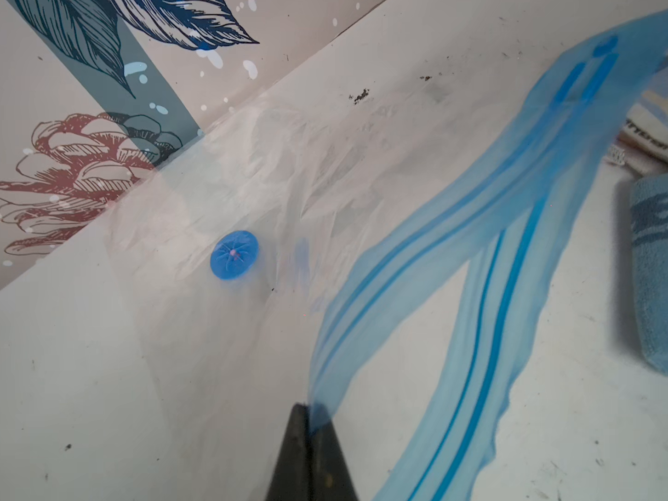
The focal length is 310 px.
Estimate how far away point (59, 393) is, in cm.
30.5
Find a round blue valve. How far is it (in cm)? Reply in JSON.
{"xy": [234, 255], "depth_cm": 32.5}
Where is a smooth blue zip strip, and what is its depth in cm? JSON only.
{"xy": [537, 167], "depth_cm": 27.8}
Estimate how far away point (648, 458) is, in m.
0.172
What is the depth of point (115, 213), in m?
0.426
